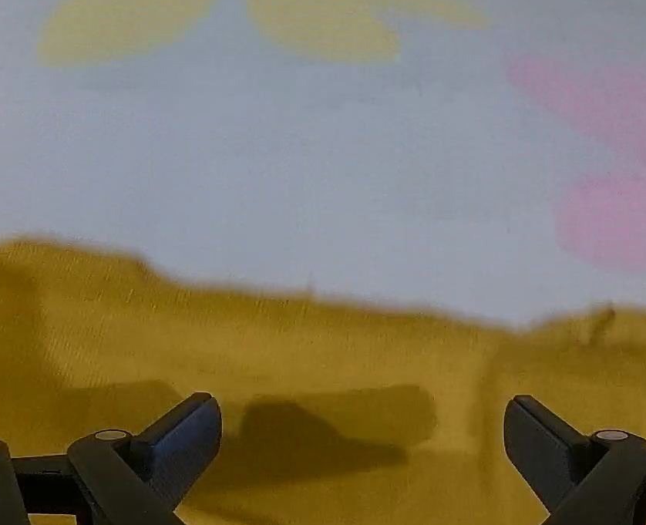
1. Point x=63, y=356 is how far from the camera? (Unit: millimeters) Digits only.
172
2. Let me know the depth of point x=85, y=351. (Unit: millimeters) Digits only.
175
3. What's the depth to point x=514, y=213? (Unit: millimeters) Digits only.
247
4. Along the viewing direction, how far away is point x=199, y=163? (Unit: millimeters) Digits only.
233
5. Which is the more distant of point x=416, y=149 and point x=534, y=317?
point x=416, y=149
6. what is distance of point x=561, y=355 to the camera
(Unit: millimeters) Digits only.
202
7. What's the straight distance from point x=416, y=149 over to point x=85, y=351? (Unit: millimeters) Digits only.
165
